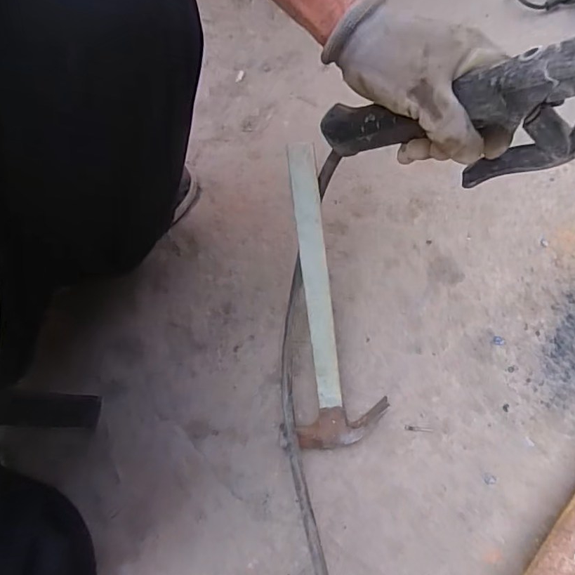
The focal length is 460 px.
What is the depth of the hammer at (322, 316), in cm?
49.2
